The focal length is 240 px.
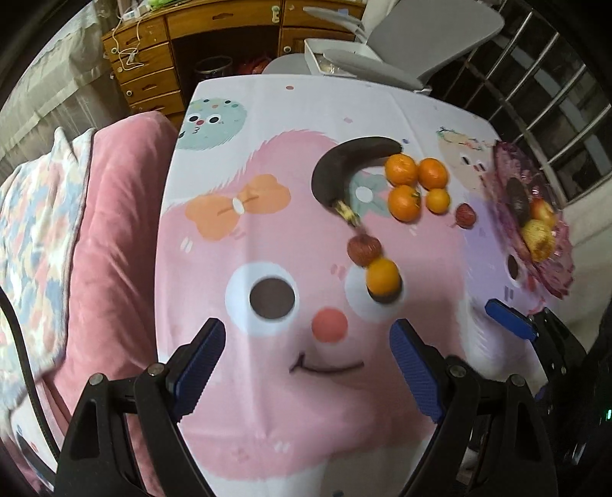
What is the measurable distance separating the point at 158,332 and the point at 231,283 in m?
0.091

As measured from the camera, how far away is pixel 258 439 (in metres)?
0.171

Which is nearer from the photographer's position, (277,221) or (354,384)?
(354,384)

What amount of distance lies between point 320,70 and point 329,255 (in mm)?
577

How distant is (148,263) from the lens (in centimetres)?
42.4

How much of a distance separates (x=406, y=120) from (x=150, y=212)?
540 millimetres

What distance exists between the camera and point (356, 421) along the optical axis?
0.185 m

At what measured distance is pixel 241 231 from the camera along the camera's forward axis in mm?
226

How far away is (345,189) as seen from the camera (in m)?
0.254

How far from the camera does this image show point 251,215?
232 millimetres

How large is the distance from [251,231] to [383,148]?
0.583 ft

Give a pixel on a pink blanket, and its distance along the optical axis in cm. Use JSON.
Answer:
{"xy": [111, 237], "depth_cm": 33.9}

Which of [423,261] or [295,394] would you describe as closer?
[295,394]

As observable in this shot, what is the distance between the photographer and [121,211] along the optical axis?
0.361 meters

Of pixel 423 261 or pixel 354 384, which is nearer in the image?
pixel 354 384

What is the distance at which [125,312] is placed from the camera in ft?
1.113

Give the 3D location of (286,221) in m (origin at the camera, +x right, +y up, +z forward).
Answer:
(-0.019, 0.039, 0.235)

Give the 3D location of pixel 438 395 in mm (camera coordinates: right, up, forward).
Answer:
(46, -47, 61)
